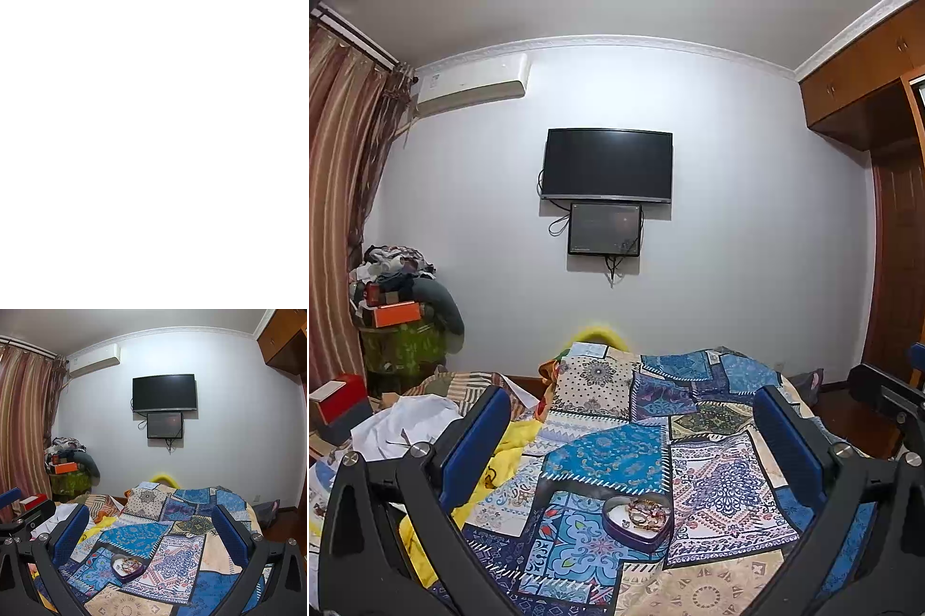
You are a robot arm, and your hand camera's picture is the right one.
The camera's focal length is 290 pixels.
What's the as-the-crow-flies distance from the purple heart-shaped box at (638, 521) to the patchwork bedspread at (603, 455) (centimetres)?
18.5
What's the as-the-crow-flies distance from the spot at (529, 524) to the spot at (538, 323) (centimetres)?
143.3
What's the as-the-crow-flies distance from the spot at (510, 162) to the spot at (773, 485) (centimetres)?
190.1
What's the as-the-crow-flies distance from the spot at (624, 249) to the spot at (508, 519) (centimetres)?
140.3
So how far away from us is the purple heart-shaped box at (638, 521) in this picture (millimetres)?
323
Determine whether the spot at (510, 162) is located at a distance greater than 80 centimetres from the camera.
yep
